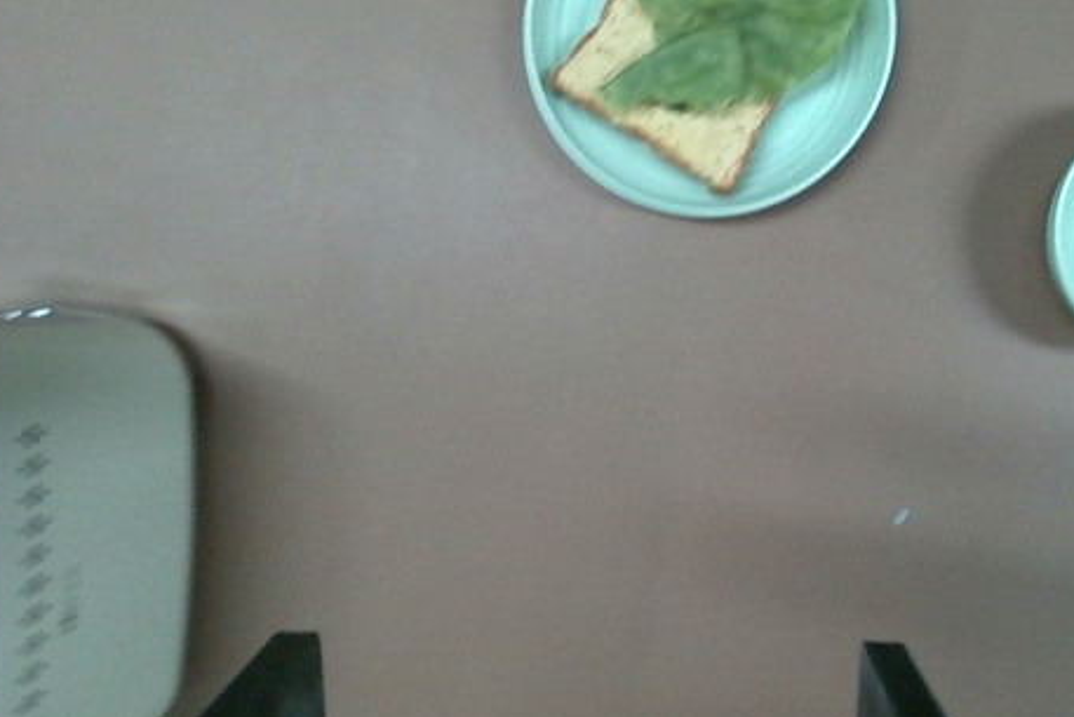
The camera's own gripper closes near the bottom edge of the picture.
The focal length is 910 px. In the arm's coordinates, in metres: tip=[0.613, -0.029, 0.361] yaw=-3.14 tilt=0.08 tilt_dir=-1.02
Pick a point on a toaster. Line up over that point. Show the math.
Toaster: at (43, 499)
Spot straight below the gripper: (658, 442)
Gap right in the picture ≈ -0.268 m
Gap up in the picture ≈ -0.007 m
Picture right, in the arm's axes = (cos(yaw), sin(yaw)) = (cos(-3.14), sin(-3.14)) = (-1.000, -0.002)
Picture up, in the arm's axes = (-sin(yaw), cos(yaw)) = (0.002, -1.000)
Move = gap right * picture right + gap up * picture up = -0.268 * (-1.000, -0.002) + (-0.007) * (0.002, -1.000) = (0.268, 0.008) m
Goal = tip + move = (0.613, -0.029) + (0.268, 0.008) = (0.881, -0.021) m
Length of the move = sqrt(0.268^2 + 0.008^2) = 0.268 m
Lined up already (within 0.02 m)? 0.268 >= 0.02, so no
